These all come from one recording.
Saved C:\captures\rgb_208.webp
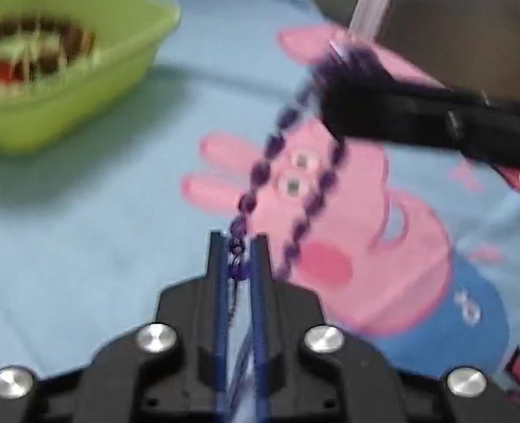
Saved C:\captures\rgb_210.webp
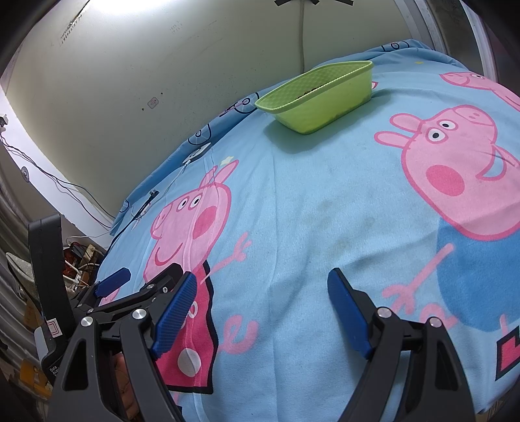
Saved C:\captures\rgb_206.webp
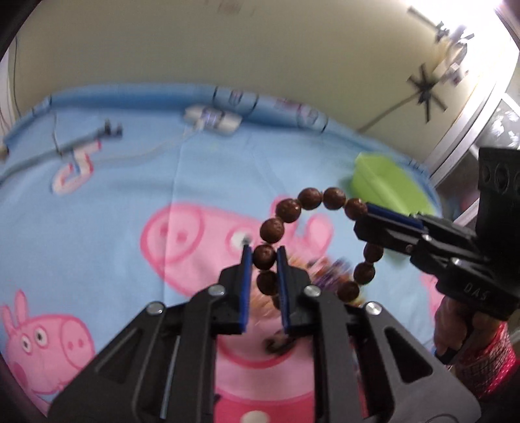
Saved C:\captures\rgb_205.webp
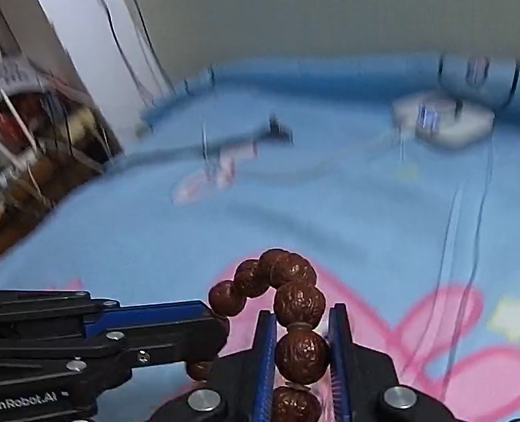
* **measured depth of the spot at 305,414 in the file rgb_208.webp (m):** 0.077
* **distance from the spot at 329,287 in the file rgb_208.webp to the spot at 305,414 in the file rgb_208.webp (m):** 0.159
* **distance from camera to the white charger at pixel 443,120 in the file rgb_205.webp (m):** 0.305
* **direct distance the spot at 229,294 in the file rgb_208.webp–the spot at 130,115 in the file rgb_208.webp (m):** 0.212
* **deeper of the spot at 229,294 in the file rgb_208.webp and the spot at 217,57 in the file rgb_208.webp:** spot at 217,57 in the file rgb_208.webp
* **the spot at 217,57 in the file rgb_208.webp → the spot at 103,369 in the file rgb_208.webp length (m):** 0.322
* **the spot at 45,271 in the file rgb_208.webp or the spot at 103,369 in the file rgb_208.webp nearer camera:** spot at 103,369 in the file rgb_208.webp
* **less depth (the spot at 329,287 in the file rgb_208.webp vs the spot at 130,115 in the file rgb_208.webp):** spot at 329,287 in the file rgb_208.webp
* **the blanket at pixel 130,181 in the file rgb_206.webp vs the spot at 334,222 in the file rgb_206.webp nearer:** blanket at pixel 130,181 in the file rgb_206.webp
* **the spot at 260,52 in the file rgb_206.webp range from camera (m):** 0.287
